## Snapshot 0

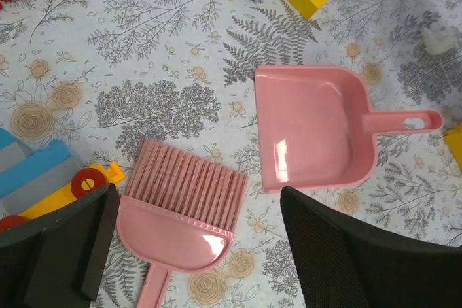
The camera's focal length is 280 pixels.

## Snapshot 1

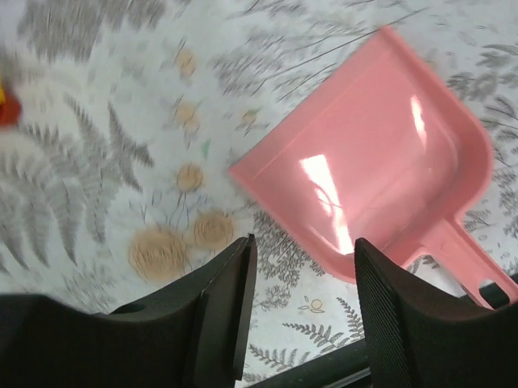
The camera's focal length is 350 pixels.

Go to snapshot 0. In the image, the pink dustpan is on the right.
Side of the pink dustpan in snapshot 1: right.
